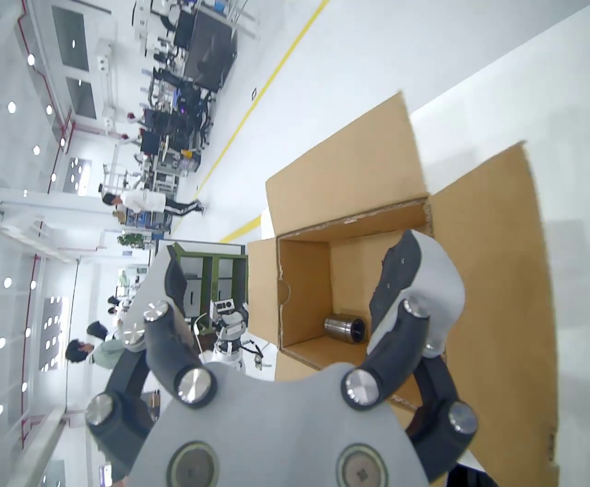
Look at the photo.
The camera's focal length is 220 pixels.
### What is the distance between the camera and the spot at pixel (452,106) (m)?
0.34 m

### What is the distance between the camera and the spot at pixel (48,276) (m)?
5.29 m

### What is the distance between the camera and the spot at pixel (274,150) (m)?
2.11 m

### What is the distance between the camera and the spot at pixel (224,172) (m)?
3.23 m

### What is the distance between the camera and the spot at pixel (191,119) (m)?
3.98 m

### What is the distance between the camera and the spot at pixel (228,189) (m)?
3.01 m

